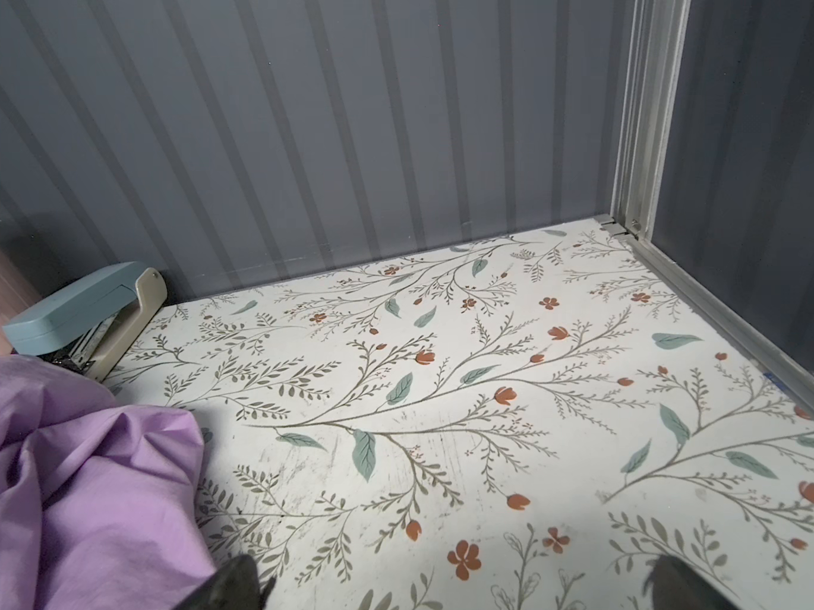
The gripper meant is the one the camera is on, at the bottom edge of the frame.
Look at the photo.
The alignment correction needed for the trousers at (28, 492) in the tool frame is 23.4 centimetres left and 7.3 centimetres down.
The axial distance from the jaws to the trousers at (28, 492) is 9.6 centimetres.
